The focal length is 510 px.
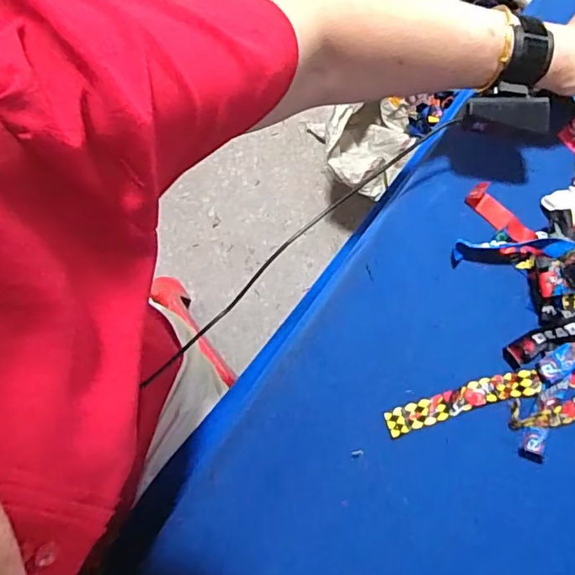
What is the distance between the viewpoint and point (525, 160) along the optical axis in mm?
459

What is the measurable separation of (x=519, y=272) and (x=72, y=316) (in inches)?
14.02

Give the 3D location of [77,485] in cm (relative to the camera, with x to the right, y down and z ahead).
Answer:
(-11.5, 11.0, 30.6)

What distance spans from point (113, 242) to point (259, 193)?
3.229 feet

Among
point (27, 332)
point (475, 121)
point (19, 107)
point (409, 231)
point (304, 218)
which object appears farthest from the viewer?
point (304, 218)

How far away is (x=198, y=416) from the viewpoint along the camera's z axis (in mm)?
523

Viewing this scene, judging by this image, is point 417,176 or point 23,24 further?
point 417,176

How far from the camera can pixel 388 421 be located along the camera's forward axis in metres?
0.41

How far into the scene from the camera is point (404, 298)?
44.4 cm

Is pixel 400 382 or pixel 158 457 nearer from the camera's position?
pixel 400 382

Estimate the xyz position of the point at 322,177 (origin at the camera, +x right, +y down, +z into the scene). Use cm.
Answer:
(8.8, -27.0, 123.3)

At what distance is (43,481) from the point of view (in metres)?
0.29

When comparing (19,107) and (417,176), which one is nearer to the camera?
(19,107)

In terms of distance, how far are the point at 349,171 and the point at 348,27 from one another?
65.8 cm

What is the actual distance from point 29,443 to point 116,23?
0.697 ft

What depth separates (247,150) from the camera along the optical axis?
126.8cm

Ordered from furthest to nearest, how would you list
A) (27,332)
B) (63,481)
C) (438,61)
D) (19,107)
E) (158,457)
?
(158,457), (438,61), (63,481), (27,332), (19,107)

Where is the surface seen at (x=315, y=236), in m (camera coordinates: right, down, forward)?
(0.070, -0.122, 1.201)

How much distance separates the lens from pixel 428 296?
44.1cm

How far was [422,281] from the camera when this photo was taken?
1.456 ft

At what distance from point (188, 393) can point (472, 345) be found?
281 millimetres

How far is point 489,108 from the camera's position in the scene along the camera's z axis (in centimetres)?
39.7

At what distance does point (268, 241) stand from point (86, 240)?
0.96 m
